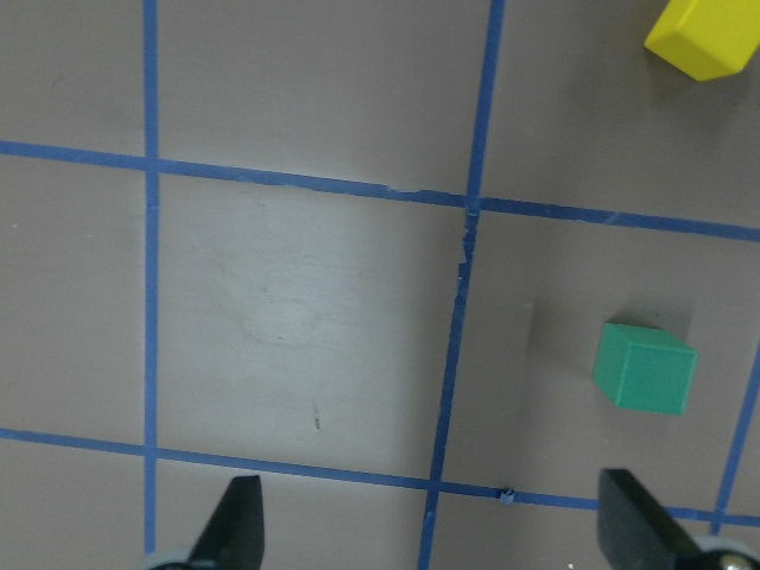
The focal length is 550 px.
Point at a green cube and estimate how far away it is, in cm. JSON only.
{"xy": [645, 367], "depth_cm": 38.3}
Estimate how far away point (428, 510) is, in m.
0.473
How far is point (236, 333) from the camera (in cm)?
44.0
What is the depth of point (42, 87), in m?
0.400
